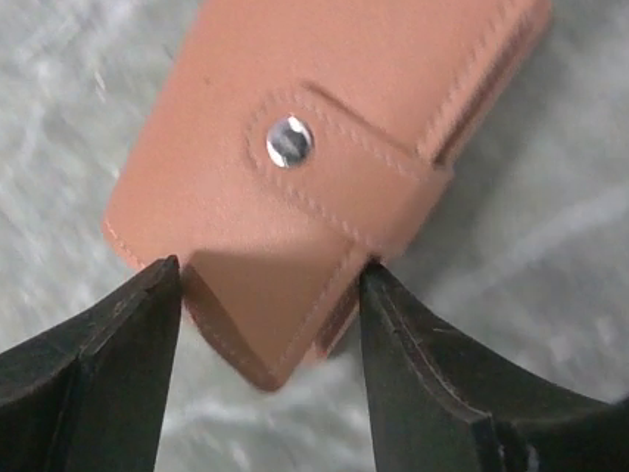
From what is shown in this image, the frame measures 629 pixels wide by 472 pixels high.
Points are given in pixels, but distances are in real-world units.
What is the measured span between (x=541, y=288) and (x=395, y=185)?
0.145 feet

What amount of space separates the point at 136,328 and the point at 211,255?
40mm

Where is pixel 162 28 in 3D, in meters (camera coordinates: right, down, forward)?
(-0.045, -0.061, 0.184)

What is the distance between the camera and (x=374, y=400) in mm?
119

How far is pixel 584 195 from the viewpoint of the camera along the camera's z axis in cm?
13.8

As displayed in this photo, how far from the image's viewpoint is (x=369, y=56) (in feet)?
0.419

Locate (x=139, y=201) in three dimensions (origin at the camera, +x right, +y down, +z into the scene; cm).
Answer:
(-4.3, -0.9, 15.5)

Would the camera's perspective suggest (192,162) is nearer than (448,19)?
No

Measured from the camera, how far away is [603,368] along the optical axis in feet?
0.460

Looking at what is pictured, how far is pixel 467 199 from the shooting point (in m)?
0.149

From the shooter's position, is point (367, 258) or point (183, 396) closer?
point (367, 258)

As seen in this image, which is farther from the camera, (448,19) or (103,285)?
(103,285)

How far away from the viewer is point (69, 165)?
0.674ft

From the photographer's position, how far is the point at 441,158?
12.9 centimetres

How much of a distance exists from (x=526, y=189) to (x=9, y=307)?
0.588ft

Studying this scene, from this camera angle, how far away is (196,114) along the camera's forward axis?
0.475ft

